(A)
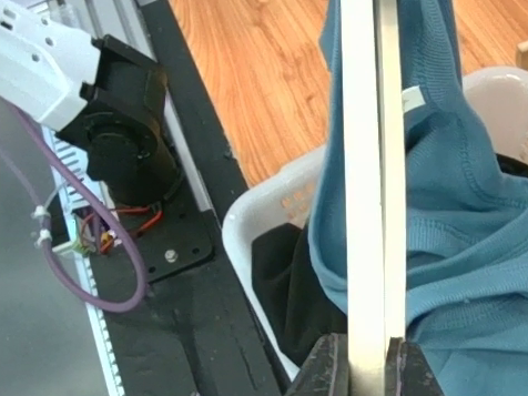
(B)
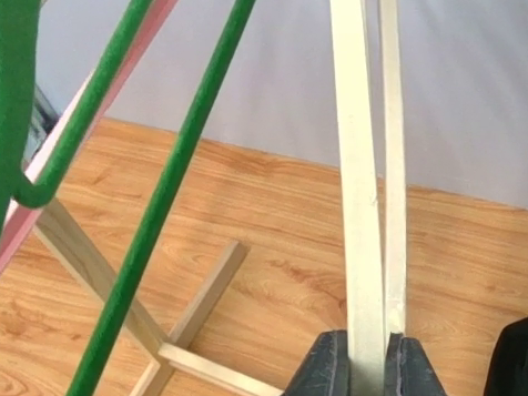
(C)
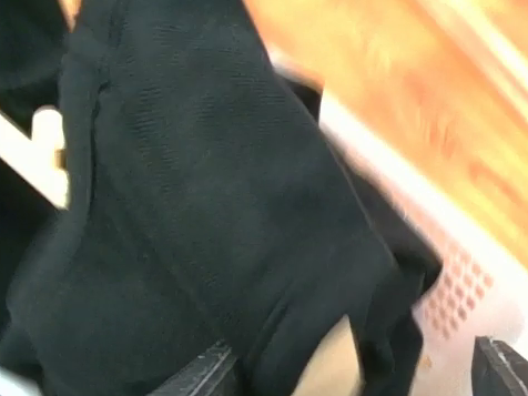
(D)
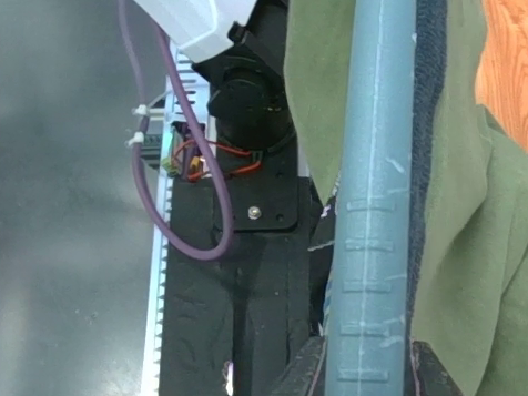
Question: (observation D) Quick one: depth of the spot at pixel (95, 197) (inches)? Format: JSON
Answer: {"answer_in": 25.0}

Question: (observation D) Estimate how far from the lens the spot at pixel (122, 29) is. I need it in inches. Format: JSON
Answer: {"answer_in": 28.4}

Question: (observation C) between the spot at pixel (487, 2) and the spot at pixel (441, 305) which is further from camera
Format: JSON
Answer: {"answer": "spot at pixel (487, 2)"}

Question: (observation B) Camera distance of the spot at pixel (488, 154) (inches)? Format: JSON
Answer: {"answer_in": 26.2}

